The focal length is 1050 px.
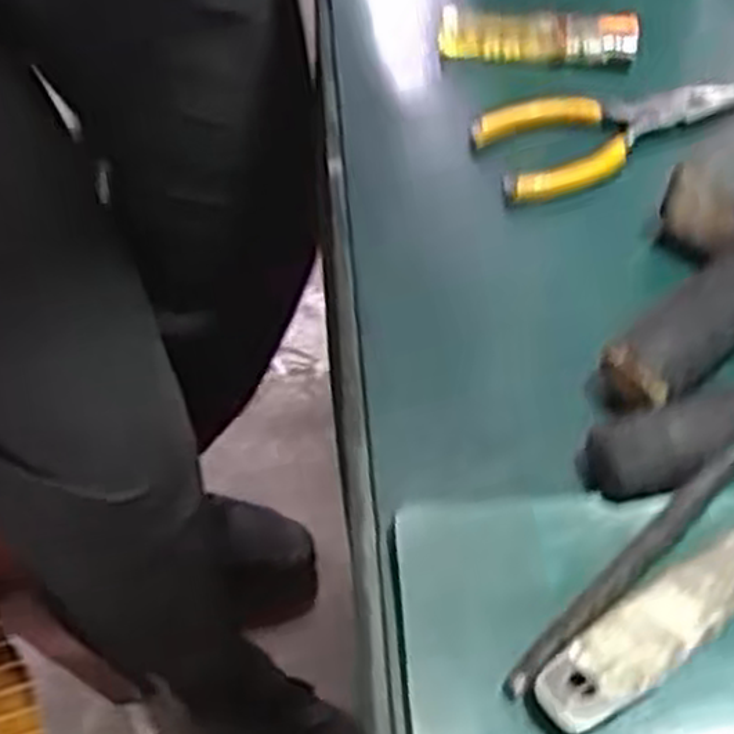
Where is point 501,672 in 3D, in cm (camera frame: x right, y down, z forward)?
(3.8, 8.7, 29.0)

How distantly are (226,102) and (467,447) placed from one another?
0.363 meters

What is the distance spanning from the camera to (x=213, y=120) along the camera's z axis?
2.119 ft

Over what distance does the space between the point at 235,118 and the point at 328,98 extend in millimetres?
210

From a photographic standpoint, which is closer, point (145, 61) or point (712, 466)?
point (712, 466)

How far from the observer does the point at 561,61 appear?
1.523ft

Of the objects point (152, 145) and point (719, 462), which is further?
point (152, 145)

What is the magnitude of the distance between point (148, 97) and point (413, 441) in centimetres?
34.0

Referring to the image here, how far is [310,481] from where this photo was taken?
3.979ft

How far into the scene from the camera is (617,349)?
34.0cm

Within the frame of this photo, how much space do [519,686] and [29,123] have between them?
15.60 inches

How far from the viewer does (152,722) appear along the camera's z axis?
3.397 ft

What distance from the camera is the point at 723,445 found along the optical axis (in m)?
0.313

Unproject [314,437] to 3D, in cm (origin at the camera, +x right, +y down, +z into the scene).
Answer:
(-6.1, 8.4, 123.9)

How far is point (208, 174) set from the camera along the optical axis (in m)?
0.681

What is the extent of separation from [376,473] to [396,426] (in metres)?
0.020

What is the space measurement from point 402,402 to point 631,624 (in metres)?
0.114

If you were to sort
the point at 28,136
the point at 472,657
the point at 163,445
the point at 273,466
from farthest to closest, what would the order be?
the point at 273,466 > the point at 163,445 > the point at 28,136 > the point at 472,657

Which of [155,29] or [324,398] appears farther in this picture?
[324,398]

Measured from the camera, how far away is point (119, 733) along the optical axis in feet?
3.383

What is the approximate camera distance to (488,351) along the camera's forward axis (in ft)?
1.235

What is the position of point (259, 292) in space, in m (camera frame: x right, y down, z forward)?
(-0.082, -0.057, 0.818)

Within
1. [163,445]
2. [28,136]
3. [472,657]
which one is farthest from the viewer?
[163,445]
